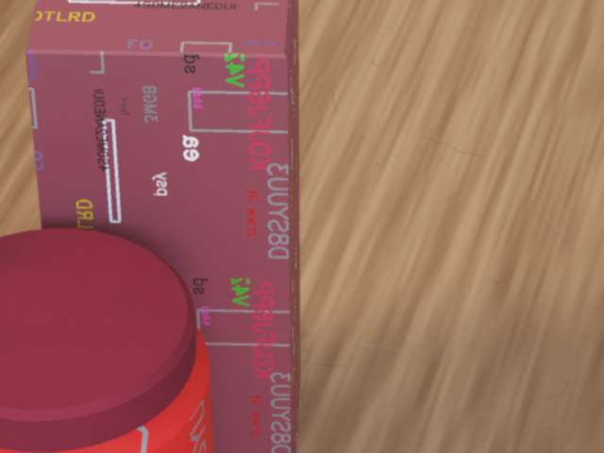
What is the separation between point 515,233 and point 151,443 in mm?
282

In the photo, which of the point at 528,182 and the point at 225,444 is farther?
the point at 528,182

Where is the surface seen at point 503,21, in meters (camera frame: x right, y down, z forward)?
(0.082, -0.084, 0.982)

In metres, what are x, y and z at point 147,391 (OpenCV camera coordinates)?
(-0.040, 0.042, 0.615)

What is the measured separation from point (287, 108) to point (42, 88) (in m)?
0.066

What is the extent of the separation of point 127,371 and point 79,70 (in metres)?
0.084

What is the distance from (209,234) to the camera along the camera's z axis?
0.675 metres

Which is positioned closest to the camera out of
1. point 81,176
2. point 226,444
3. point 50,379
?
point 50,379

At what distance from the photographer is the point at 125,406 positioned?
61.2 cm

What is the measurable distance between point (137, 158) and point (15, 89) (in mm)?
296

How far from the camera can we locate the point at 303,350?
825 mm

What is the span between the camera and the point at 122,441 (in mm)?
620

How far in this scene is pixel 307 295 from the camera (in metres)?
0.847

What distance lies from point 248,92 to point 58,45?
0.052 meters

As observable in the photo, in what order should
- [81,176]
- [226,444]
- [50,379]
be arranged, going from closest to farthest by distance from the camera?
1. [50,379]
2. [81,176]
3. [226,444]

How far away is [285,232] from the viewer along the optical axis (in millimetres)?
674

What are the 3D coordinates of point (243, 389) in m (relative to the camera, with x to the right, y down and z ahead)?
(-0.018, 0.048, 0.712)

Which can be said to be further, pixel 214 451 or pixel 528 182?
pixel 528 182

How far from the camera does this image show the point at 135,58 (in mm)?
638

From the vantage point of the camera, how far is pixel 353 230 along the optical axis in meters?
0.876

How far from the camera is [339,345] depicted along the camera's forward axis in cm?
82.7

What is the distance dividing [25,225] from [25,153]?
44 mm

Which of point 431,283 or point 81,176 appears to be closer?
point 81,176
